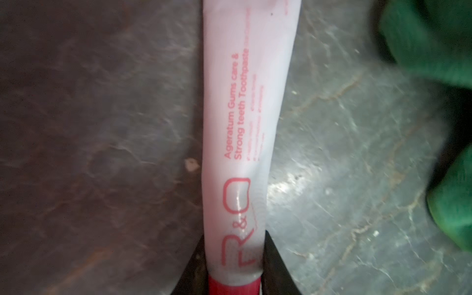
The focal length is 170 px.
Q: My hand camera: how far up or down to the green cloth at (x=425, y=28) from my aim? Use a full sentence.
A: The tool-frame vertical offset from the gripper line to the green cloth at (x=425, y=28) comes out to 10.0 cm up.
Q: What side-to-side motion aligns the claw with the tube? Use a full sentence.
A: Lining my fingers up with the tube takes a sideways move of 0.7 cm to the right.
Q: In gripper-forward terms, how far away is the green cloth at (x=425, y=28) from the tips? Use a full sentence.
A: Ignoring sideways offset, the green cloth at (x=425, y=28) is ahead of the fingertips along the gripper's pointing direction by 3.8 cm.
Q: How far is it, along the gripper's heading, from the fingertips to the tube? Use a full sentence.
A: Counting only the direction the gripper points, the tube is ahead of the jaw tips by 3.5 cm.
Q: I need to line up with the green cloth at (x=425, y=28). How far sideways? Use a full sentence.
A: The side offset from the fingertips to the green cloth at (x=425, y=28) works out to 9.7 cm to the right.
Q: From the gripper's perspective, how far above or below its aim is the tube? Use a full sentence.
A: In the eye-in-hand camera, the up/down gap between the gripper's aim and the tube is 9.9 cm up.
